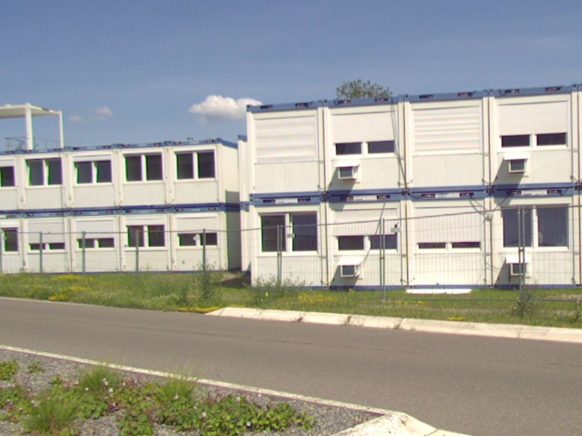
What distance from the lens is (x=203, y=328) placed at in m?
10.5

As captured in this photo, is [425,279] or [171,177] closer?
[425,279]

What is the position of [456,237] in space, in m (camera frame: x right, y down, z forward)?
(4.76, 0.53, 17.52)

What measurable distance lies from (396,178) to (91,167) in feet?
53.3

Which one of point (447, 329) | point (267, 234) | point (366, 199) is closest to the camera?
point (447, 329)

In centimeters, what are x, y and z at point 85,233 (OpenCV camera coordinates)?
(-895, 71, 2947)

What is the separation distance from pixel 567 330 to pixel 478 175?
979cm

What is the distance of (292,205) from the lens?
19.2m

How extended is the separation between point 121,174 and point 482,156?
17.2m

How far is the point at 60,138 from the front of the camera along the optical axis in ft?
122

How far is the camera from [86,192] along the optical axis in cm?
2947

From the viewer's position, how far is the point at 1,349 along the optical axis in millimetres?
8497

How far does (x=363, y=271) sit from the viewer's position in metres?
18.4

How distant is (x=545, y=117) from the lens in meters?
16.7

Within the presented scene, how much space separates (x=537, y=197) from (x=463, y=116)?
3.09 m

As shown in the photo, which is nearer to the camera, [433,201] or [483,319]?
[483,319]

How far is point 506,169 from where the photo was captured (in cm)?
1700

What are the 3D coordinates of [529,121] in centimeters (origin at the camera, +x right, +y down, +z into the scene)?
(668, -266, 1681)

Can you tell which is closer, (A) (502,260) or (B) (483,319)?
(B) (483,319)

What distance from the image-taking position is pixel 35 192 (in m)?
30.3

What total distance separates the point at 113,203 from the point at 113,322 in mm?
17909

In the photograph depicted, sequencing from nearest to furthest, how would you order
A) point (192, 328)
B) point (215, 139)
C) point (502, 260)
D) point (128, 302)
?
point (192, 328) → point (128, 302) → point (502, 260) → point (215, 139)

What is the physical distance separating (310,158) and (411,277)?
4615 mm
